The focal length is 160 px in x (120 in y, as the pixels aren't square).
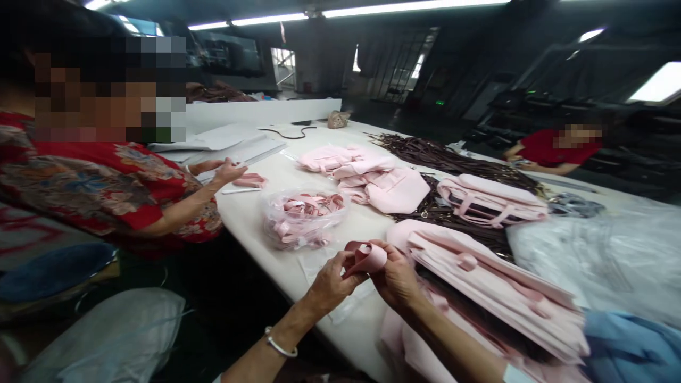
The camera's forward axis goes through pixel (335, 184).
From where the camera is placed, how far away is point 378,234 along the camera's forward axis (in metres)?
0.62

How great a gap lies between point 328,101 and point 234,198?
1.67 meters

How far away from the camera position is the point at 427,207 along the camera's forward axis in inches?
29.87

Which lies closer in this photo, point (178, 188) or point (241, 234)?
point (178, 188)

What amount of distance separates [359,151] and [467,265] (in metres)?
0.97

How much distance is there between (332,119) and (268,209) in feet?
4.83

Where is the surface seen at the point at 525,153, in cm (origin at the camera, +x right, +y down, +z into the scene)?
(182.9, -40.0, 157.4)

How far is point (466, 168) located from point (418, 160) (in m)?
0.30

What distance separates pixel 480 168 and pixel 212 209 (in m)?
1.50

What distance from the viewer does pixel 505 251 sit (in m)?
0.60

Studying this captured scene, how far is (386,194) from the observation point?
74.6 centimetres

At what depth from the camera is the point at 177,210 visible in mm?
447

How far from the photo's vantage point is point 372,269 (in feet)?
0.95

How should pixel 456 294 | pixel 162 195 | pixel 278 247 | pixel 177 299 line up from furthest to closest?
1. pixel 177 299
2. pixel 278 247
3. pixel 162 195
4. pixel 456 294

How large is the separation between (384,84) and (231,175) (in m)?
8.60

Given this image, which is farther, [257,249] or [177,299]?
[177,299]

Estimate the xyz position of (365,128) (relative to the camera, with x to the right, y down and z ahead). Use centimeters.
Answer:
(34.3, -86.3, 186.6)

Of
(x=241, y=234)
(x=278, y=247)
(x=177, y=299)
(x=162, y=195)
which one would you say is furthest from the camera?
(x=177, y=299)

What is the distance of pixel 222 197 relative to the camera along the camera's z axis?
759 millimetres

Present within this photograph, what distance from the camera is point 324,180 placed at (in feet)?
2.92

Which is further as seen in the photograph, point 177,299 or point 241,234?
point 177,299

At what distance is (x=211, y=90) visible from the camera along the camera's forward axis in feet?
5.82

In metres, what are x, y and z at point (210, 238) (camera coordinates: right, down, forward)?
(-0.468, 0.265, 0.609)
